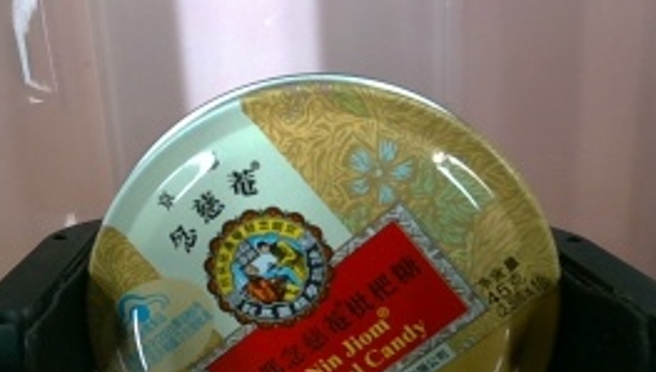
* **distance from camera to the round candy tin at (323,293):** 2.8 in.
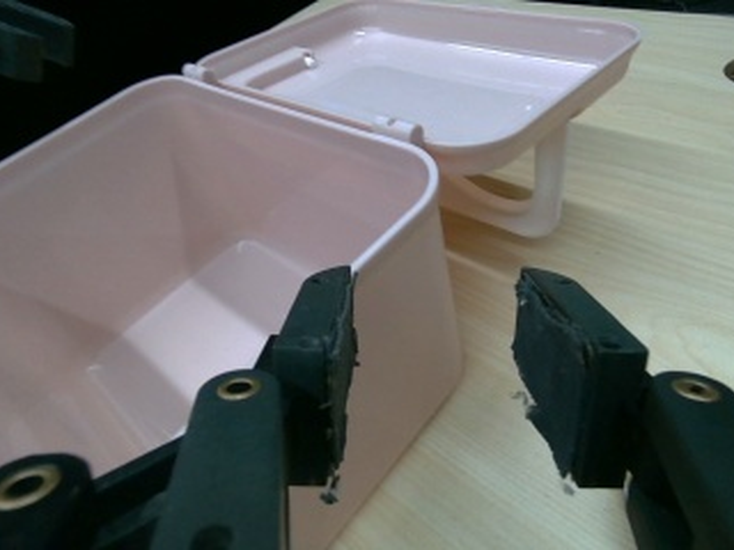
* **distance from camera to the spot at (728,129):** 12.9 in.
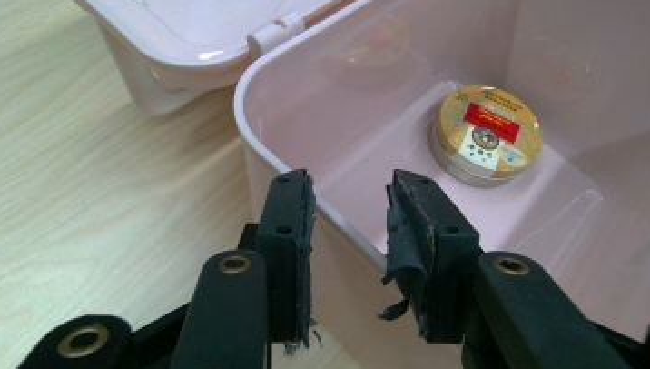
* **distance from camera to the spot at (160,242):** 8.8 in.
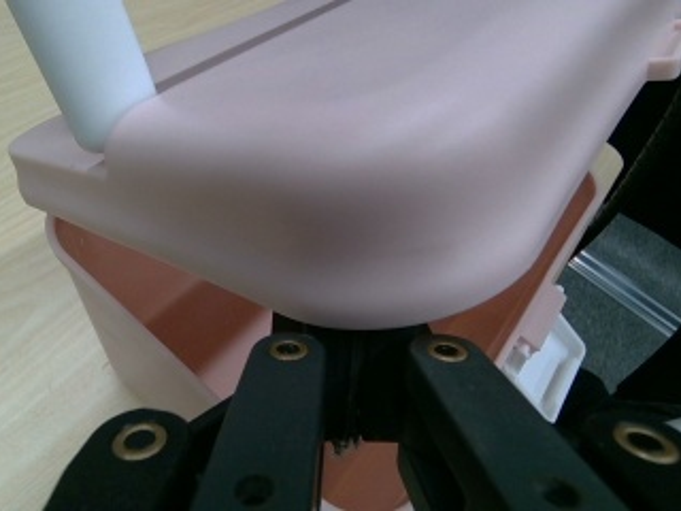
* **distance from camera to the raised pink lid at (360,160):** 2.6 in.
